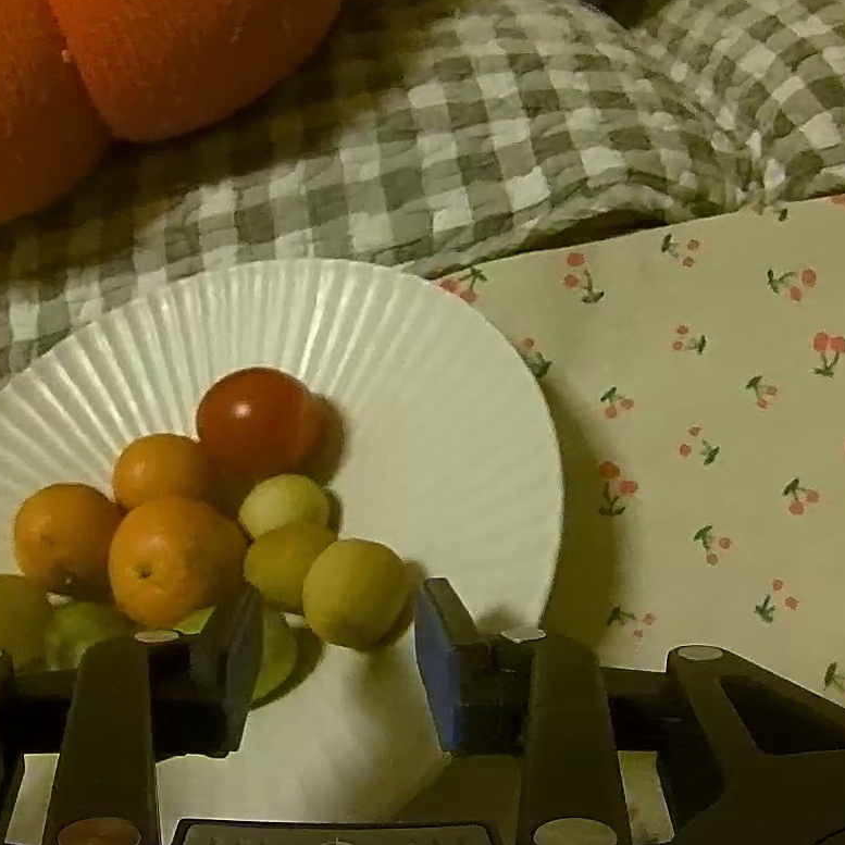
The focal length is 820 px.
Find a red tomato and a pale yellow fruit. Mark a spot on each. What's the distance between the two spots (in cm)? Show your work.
Red tomato: at (257, 422), depth ≈ 23.9 cm
Pale yellow fruit: at (359, 584), depth ≈ 19.5 cm
Difference in the image plane ≈ 4.8 cm
Depth difference = 23.9 − 19.5 = 4.4 cm
Distance = √(difference in the image plane² + depth difference²) = √(4.8² + 4.4²) = 6.5 cm
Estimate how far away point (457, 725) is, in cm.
9.5
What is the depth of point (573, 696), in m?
0.08
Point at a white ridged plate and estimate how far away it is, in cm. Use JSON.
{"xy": [449, 471], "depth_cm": 22.3}
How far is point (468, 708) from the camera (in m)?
0.09
